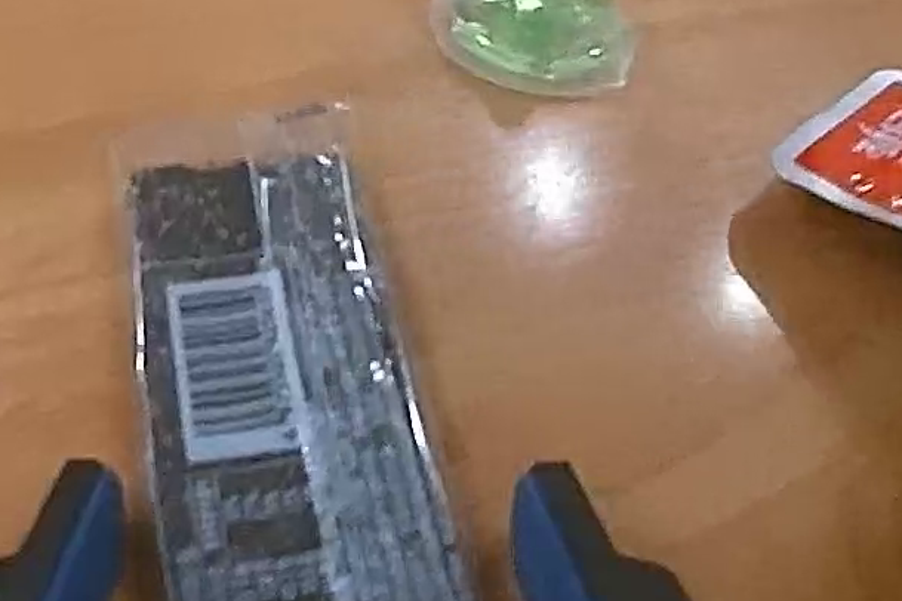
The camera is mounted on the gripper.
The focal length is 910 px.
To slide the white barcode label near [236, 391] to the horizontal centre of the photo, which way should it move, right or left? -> right
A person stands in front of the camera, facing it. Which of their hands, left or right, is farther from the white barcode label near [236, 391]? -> left
